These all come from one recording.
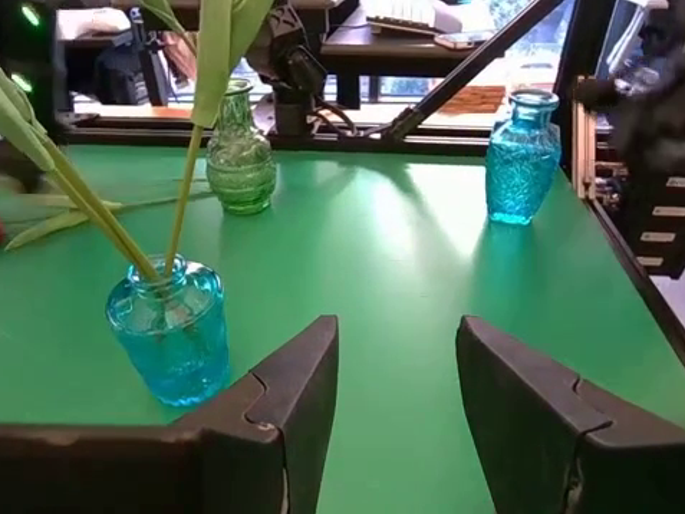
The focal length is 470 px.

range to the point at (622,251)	45.6 cm
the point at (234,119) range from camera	47.9 cm
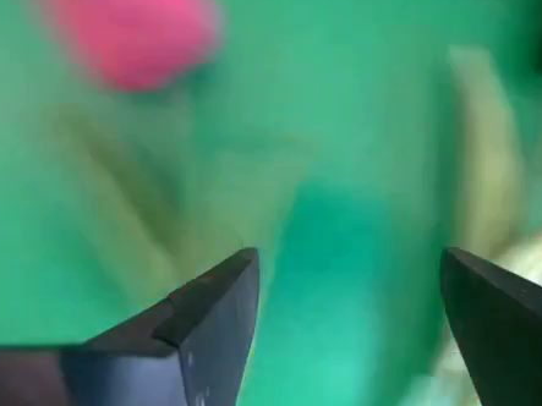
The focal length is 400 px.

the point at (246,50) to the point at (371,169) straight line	5.7 cm
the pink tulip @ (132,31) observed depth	11.4 cm
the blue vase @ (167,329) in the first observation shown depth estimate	27.9 cm
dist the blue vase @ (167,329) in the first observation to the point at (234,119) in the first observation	27.1 cm
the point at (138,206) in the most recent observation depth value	12.8 cm
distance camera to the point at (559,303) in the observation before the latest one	40.0 cm
